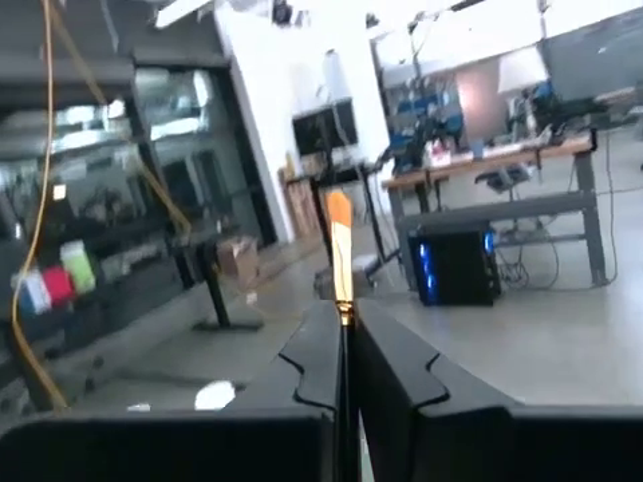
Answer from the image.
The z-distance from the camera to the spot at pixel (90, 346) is 350 centimeters.
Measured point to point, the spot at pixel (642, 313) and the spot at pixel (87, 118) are 423 centimeters apart.
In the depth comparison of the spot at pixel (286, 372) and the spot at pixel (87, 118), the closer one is the spot at pixel (286, 372).
